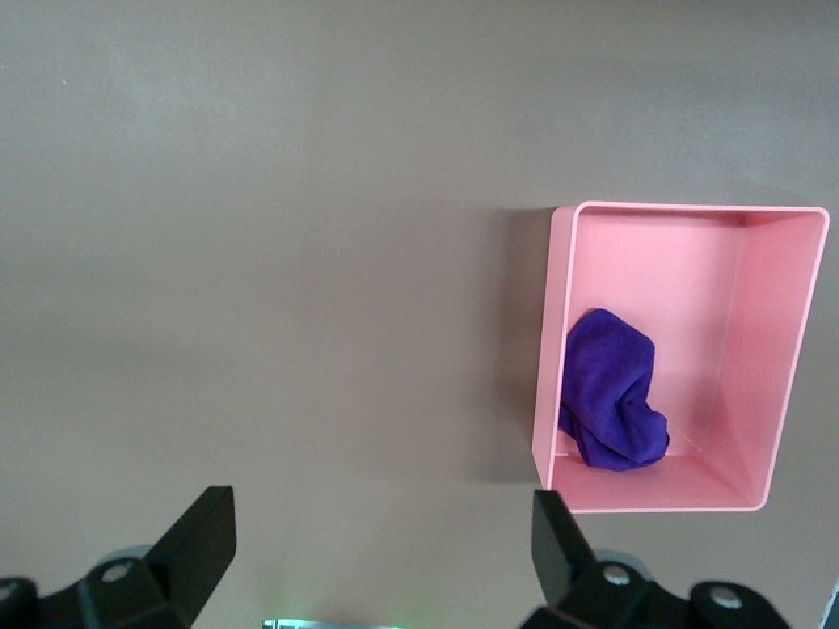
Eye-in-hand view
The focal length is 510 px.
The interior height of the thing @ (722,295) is 9.5 centimetres.
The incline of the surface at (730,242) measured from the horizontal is 0 degrees.
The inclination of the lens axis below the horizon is 75 degrees.
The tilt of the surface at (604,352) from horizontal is 27 degrees.
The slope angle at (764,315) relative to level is 86 degrees.
